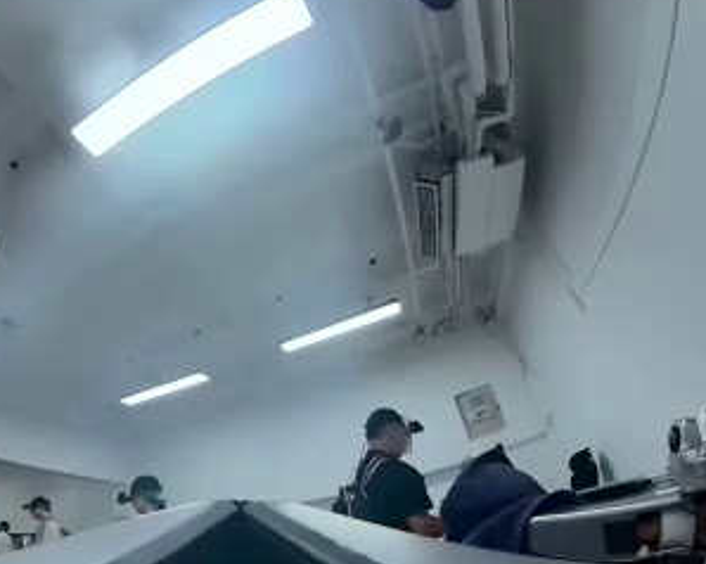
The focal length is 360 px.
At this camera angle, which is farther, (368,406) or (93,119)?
(368,406)

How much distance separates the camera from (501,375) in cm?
444.6

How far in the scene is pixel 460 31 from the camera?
2179 mm

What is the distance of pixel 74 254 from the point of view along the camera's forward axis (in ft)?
8.38

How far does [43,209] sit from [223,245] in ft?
5.28

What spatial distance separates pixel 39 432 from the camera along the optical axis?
3.12 m

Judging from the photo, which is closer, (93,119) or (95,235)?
(93,119)

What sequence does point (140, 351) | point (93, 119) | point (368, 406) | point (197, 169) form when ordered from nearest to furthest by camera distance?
point (93, 119), point (197, 169), point (140, 351), point (368, 406)

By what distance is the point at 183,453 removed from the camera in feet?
14.59

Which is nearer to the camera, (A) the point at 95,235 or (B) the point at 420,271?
(A) the point at 95,235

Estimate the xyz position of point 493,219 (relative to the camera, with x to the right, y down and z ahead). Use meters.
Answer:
(1.135, -0.505, 2.922)

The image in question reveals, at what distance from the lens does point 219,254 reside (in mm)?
3144

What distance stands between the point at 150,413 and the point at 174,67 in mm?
5293

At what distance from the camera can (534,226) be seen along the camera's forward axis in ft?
10.41

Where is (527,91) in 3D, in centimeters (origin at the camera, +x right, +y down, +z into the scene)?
(127.9, -134.0, 243.6)

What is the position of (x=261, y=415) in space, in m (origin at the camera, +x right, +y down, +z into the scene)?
(-1.209, 1.867, 4.588)

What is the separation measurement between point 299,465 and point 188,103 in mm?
4208

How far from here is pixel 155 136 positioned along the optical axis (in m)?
2.18

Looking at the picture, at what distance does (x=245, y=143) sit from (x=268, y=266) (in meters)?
1.32

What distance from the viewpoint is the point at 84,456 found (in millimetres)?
3713

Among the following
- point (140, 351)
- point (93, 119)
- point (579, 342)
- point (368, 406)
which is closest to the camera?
point (93, 119)

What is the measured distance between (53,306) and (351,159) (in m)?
3.29

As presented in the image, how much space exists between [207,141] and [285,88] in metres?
0.67
